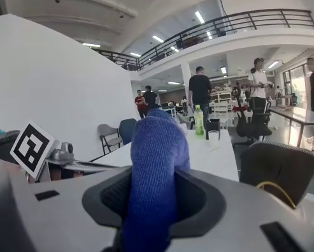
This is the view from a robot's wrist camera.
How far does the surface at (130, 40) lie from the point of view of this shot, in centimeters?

425.4 centimeters

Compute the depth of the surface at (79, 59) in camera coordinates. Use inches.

53.4 inches

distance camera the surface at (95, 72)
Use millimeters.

1673 millimeters

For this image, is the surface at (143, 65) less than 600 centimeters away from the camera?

Yes

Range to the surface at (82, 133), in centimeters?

158.5 centimeters

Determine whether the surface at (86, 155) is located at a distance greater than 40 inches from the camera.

Yes

